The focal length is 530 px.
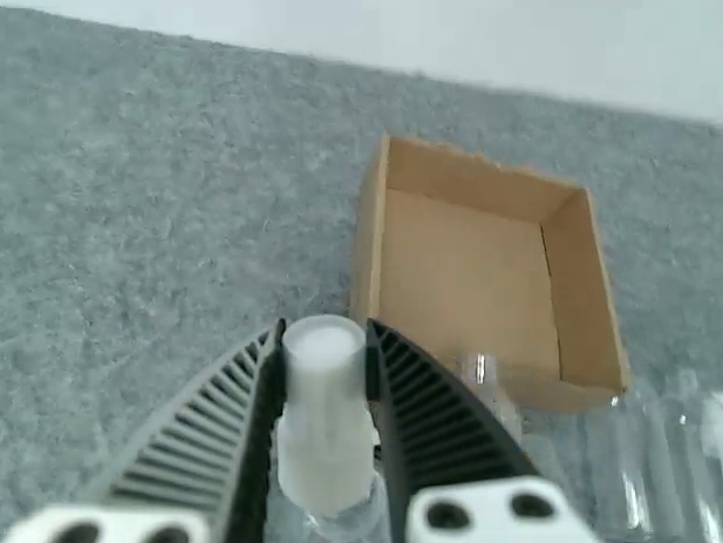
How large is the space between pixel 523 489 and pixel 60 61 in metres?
0.509

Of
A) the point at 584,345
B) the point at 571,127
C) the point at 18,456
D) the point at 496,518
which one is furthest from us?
the point at 571,127

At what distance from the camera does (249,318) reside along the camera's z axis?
13.87 inches

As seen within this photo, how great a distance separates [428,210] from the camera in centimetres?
45.1

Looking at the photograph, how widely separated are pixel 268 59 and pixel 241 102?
69 millimetres

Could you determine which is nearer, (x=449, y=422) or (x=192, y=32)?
(x=449, y=422)

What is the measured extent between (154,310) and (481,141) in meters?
0.350

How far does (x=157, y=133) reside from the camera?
1.410 feet

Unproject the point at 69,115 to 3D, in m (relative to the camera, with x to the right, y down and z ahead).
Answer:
(-0.230, -0.123, 0.419)

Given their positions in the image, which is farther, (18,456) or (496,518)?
(18,456)

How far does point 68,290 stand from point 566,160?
1.529 feet

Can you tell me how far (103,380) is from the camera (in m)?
0.311

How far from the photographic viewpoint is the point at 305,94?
500 millimetres

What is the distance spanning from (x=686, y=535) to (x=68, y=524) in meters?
0.387

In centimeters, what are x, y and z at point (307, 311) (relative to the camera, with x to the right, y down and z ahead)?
(-3.8, 2.8, 36.7)

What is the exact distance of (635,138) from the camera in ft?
1.939

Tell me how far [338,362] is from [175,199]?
1.021 ft

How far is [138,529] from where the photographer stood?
0.071 meters

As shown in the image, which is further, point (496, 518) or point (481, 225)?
point (481, 225)

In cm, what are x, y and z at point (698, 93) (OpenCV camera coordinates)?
(36.4, -19.2, 57.2)

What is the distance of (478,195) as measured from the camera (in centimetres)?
45.0

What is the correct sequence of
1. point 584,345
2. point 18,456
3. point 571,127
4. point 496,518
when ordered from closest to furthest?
1. point 496,518
2. point 18,456
3. point 584,345
4. point 571,127

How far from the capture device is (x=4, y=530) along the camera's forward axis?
260mm
